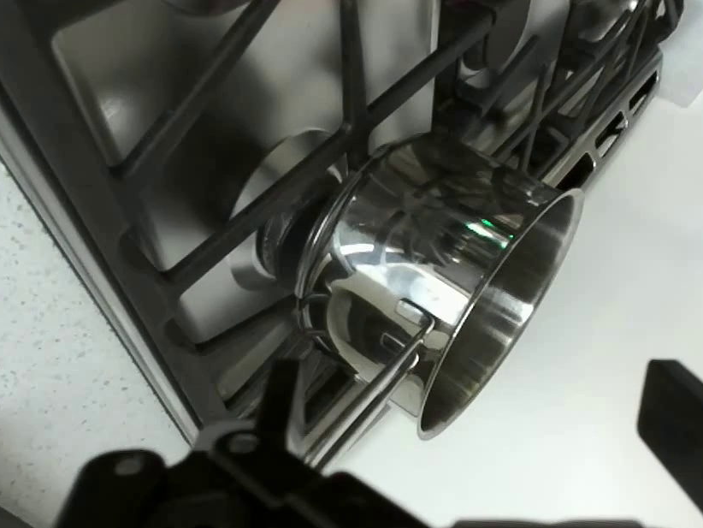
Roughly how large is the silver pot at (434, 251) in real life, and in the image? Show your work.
Physical size ≈ 15.1 cm
Opposite edges: (361, 379), (488, 157)
Size in the image = √((488 − 361)² + (379 − 157)²) = 256 px
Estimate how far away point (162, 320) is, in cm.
30.0
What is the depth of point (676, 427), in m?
0.142
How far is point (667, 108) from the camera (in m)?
0.846
